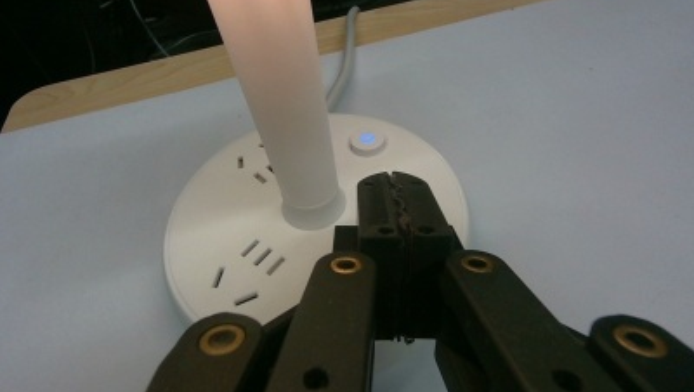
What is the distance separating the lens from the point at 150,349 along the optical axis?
0.461 ft

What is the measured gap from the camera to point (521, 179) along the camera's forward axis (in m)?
0.179

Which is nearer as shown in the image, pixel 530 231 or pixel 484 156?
pixel 530 231

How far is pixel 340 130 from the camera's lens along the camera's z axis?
0.168m

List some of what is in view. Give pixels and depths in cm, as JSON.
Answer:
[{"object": "blue light", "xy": [365, 141], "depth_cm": 15.9}]

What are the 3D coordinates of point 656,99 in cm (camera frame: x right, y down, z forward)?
(17.7, -5.5, 21.0)

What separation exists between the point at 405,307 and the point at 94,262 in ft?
0.496

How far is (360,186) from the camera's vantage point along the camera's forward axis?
0.361 feet

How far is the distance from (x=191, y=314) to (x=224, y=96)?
0.166 m

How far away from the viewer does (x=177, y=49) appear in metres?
1.453

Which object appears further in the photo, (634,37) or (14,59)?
(14,59)

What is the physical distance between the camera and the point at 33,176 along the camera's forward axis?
0.683 feet

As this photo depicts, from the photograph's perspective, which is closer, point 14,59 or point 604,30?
point 604,30

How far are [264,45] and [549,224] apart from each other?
139 mm

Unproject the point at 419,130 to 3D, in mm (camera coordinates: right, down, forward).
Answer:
(40, -36, 206)

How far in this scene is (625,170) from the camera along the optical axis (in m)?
0.177

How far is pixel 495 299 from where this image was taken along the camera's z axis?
2.47 inches

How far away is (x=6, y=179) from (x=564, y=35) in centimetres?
36.2
